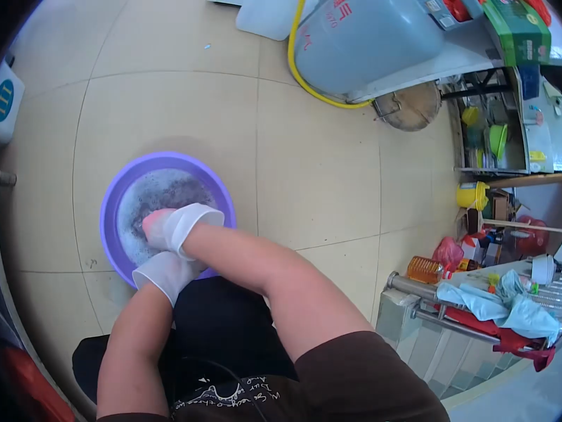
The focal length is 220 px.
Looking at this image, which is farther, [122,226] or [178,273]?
[122,226]

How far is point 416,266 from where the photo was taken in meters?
1.05

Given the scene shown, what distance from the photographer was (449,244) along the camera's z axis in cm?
122.5

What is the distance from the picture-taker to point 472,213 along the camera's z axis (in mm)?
1396

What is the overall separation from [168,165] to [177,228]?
0.25 metres

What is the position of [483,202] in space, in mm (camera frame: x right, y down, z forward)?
(1830, -92, 1306)

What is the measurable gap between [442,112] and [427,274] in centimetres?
135.6

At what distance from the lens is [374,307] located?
3.251 ft

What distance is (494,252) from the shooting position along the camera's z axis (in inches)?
62.25

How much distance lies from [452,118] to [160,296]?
7.446 ft

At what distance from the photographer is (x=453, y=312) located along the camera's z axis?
0.69m

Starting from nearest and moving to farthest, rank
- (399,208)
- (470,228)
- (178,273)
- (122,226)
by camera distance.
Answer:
(178,273) → (122,226) → (399,208) → (470,228)

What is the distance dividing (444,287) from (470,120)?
1831 mm

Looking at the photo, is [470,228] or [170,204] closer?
[170,204]

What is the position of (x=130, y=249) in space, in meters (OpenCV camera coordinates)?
(-0.389, 0.094, 0.447)

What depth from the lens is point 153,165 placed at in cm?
46.9

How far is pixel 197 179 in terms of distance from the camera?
1.709ft

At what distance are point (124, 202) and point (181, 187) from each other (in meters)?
0.16

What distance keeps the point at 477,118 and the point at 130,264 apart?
2.57 metres

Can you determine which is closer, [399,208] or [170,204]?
[170,204]

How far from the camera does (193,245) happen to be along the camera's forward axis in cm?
30.2

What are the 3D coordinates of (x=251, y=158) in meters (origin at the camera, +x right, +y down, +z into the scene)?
(-0.096, -0.166, 0.675)

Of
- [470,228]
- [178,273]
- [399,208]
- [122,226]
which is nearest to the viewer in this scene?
[178,273]
